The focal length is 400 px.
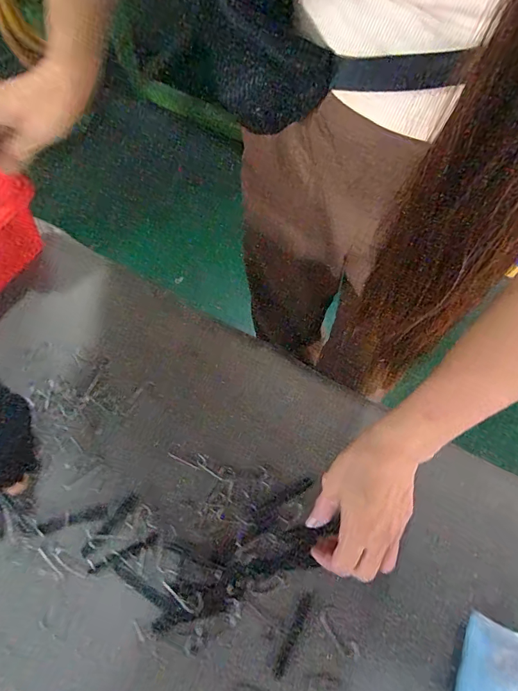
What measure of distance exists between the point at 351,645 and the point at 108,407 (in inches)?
12.83

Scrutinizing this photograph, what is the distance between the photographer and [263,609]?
0.361 metres

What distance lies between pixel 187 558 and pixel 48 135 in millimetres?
408

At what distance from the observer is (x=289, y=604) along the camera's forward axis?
0.363 m

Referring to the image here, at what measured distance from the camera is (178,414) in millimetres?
430

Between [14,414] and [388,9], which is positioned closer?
[388,9]

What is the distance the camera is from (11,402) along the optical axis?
364 mm

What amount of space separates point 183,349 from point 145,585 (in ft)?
0.762

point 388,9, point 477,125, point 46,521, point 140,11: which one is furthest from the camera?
point 46,521

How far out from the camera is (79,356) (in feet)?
1.471

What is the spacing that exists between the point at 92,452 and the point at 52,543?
8.8 cm

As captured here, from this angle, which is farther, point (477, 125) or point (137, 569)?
point (137, 569)

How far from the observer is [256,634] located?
353 mm

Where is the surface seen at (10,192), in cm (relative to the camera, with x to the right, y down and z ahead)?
(-25.4, -15.6, 40.4)

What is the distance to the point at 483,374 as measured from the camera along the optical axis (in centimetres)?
27.3

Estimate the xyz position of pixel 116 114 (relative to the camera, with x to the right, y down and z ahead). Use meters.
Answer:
(-0.134, -0.218, 0.373)

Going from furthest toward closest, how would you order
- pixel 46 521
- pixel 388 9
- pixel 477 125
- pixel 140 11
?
1. pixel 46 521
2. pixel 140 11
3. pixel 388 9
4. pixel 477 125

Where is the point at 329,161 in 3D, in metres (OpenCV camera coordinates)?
(0.068, -0.179, 0.383)

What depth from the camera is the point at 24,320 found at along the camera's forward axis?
18.09 inches

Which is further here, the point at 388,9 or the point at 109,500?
the point at 109,500

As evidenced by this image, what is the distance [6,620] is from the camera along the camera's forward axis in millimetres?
355

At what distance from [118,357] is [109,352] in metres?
0.014

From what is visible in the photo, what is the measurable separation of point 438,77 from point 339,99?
78mm
